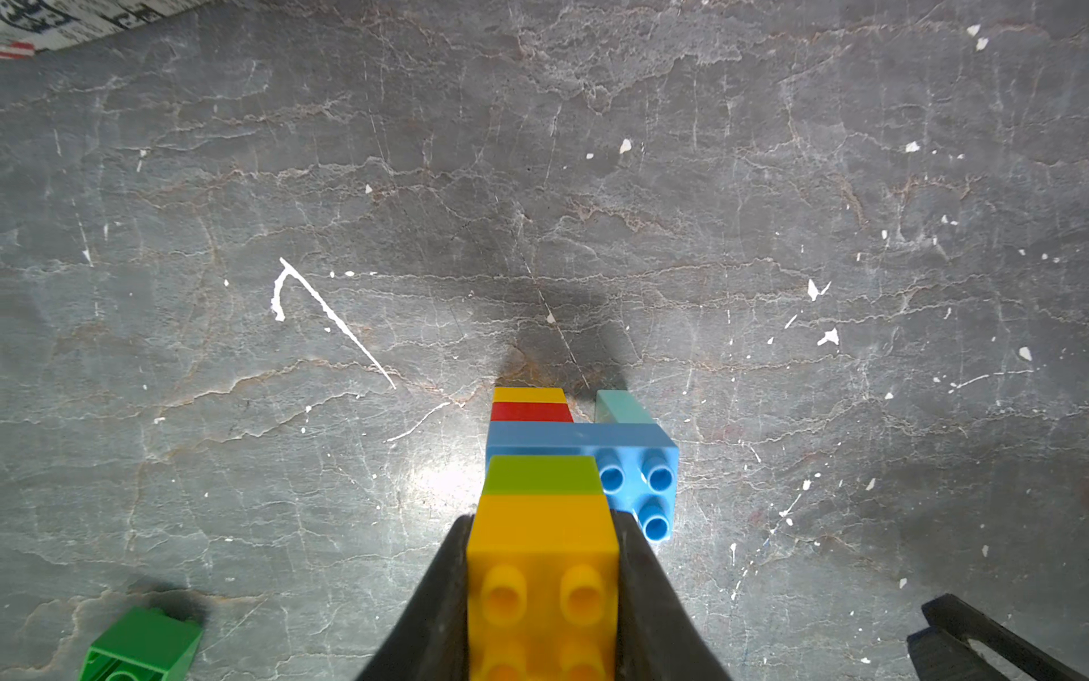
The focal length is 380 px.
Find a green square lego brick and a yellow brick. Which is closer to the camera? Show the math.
Green square lego brick: pixel (516, 474), depth: about 10.0 cm
Yellow brick: pixel (505, 393), depth: about 16.3 cm
Depths: 10.0 < 16.3
Answer: green square lego brick
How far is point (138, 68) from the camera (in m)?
0.15
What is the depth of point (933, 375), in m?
0.20
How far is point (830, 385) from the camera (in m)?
0.19
